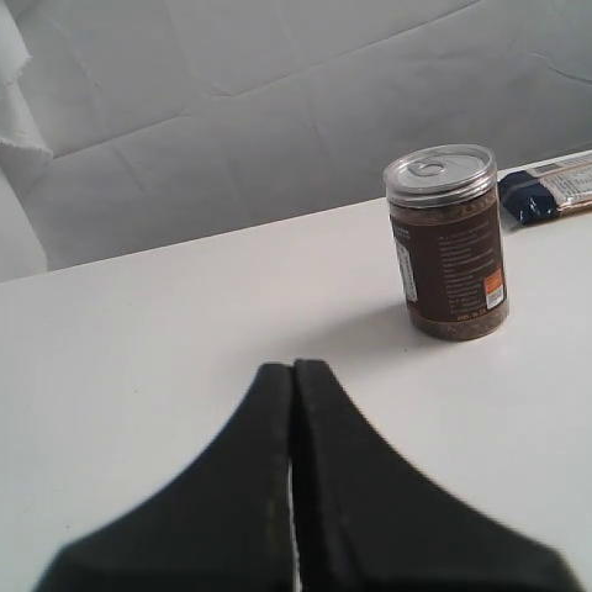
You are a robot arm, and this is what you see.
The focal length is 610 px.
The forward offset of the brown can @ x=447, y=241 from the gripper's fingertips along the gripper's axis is 259 millimeters.
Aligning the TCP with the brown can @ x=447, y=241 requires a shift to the right.
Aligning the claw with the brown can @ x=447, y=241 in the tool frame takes 97 millimeters right and 45 millimeters down.
